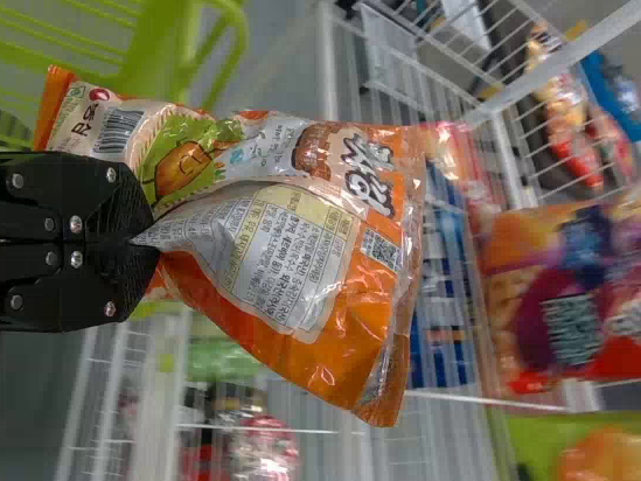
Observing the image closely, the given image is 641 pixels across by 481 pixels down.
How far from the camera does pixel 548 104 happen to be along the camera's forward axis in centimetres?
117.9

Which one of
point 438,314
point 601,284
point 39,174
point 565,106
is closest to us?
point 39,174

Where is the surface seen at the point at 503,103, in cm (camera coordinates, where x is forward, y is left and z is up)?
(53.5, -21.2, 15.9)

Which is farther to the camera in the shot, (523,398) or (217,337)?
(217,337)

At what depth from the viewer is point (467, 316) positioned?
421 millimetres

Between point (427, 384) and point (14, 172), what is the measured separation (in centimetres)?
37.0

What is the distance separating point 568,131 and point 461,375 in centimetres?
97.3

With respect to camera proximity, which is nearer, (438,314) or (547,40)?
(438,314)

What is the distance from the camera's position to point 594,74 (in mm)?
1476

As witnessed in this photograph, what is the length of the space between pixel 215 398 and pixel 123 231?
645 mm

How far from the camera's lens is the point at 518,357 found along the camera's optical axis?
347mm

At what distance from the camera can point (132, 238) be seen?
159 millimetres

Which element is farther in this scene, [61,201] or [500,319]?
[500,319]

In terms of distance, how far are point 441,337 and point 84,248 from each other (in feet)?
1.14

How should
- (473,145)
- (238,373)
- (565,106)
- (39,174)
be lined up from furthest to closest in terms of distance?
(565,106) → (238,373) → (473,145) → (39,174)

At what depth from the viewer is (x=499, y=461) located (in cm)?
33.0

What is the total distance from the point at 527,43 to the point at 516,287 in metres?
1.16

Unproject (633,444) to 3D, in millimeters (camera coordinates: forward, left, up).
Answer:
(291, -196, -128)

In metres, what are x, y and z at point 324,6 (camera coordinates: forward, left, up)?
(0.407, -0.003, 0.209)

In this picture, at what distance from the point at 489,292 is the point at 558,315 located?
5.4cm

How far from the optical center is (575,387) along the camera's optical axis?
0.40 m

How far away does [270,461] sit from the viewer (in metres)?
0.57

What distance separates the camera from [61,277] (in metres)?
0.12
